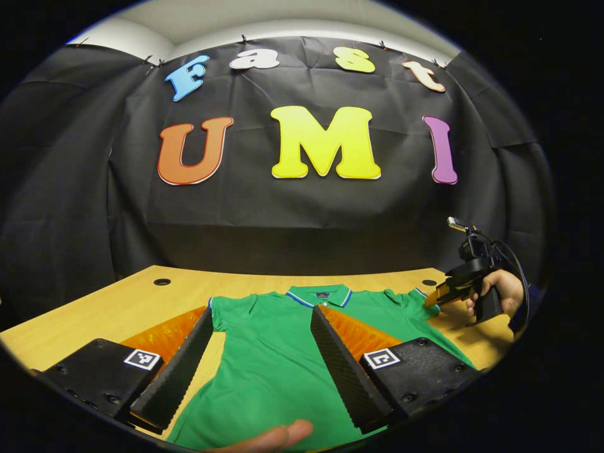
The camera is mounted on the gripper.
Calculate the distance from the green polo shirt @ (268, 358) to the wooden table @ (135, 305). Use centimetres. around 31.8 centimeters
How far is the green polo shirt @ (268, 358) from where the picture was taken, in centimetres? around 22.7 centimeters
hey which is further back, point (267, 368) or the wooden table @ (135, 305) the wooden table @ (135, 305)
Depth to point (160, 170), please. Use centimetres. around 56.6 centimeters
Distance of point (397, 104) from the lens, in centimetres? around 57.1 centimeters
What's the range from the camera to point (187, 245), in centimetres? around 58.4 centimeters
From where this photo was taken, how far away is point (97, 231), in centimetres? around 46.9 centimeters
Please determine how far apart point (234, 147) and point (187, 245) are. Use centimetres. around 40.4 centimeters
